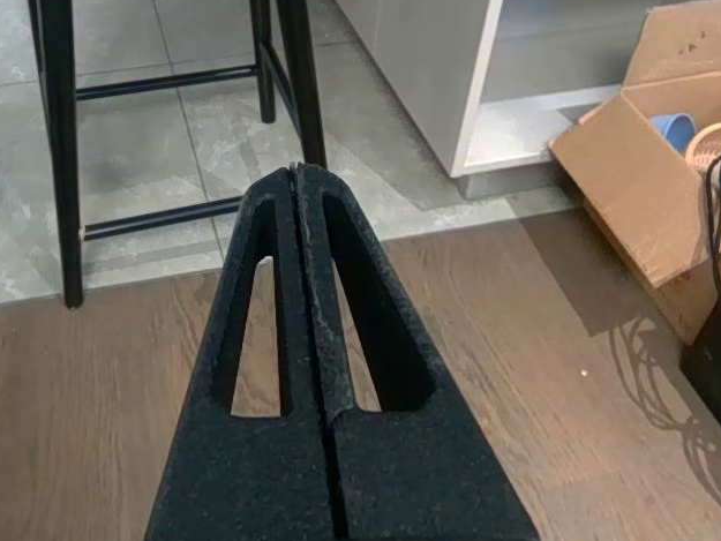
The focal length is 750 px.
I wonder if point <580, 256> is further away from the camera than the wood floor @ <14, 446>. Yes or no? yes
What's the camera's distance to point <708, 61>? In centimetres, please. 114.2cm
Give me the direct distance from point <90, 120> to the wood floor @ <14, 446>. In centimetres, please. 66.9cm
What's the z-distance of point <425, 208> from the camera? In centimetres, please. 121.7cm
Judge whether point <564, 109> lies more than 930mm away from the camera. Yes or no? yes
